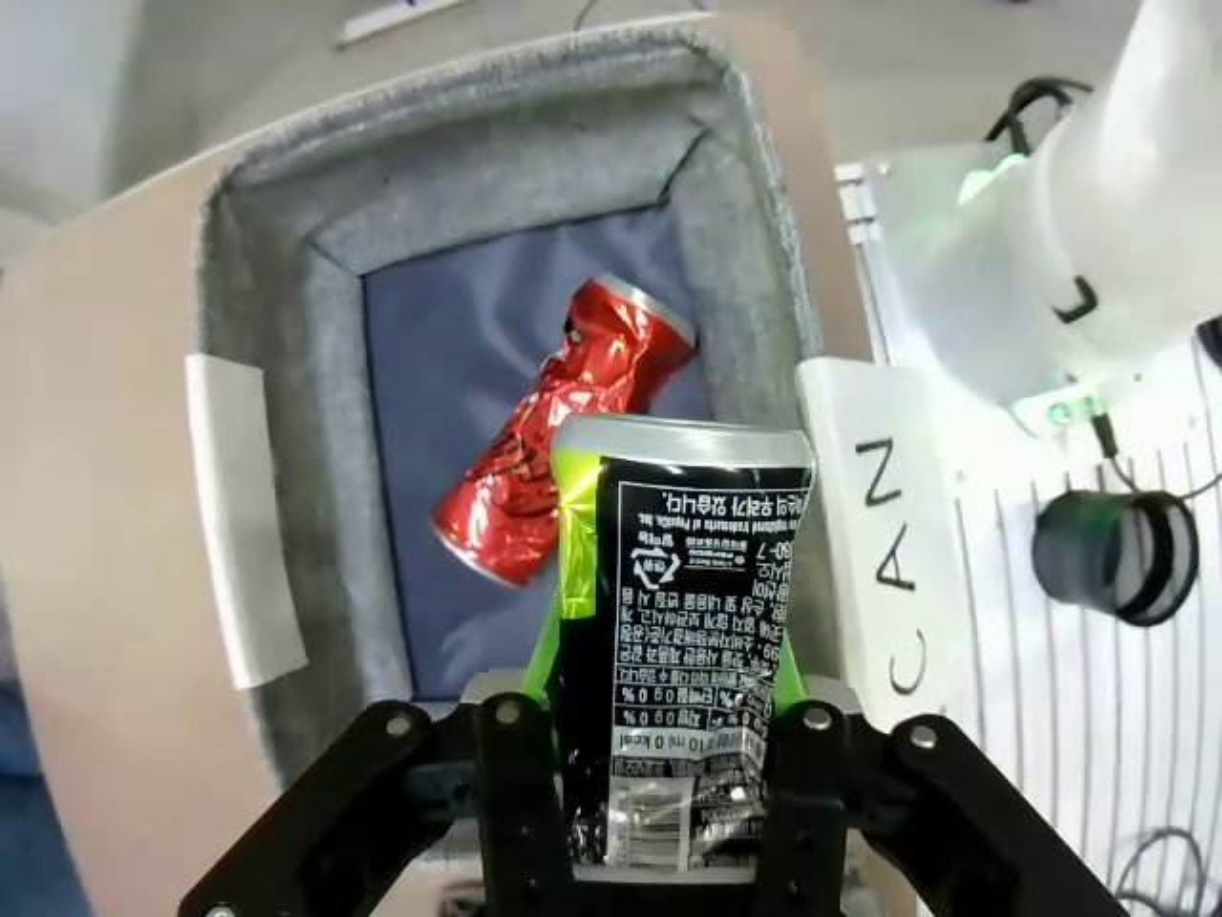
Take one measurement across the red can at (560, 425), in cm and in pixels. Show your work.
Actual size ≈ 12.8 cm
Edge pixels: (466, 560), (651, 298)
Size in the image = √((651 - 466)² + (560 - 298)²) = 321 px
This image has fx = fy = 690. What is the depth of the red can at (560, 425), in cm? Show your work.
Distance = focal length × actual size / size in the image = 690 × 12.8 / 321 = 27.5 cm
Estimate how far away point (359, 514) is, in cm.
31.3
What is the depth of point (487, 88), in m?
0.239
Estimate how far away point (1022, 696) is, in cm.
41.1
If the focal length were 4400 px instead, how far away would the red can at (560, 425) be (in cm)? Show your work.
Distance = focal length × actual size / size in the image = 4400 × 12.8 / 321 = 175.5 cm
